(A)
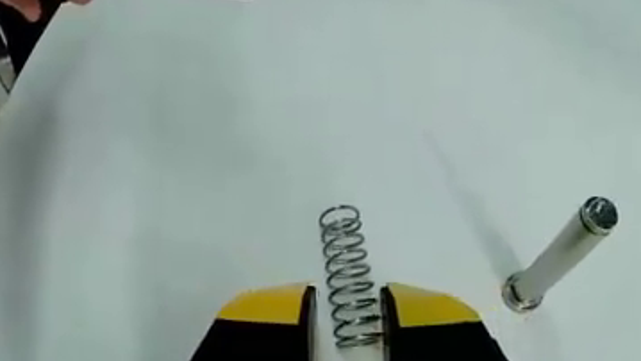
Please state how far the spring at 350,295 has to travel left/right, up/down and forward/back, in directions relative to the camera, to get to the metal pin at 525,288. 6.2 cm right, 0.2 cm up, 1.0 cm back.
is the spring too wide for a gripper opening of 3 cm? No.
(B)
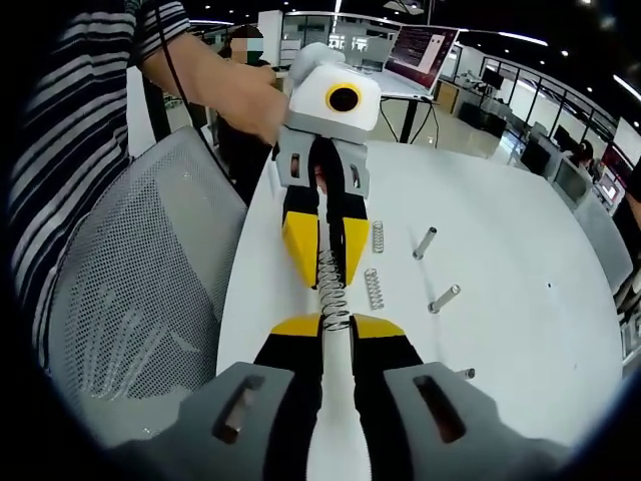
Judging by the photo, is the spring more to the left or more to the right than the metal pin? Left.
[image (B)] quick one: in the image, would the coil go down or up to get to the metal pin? Down.
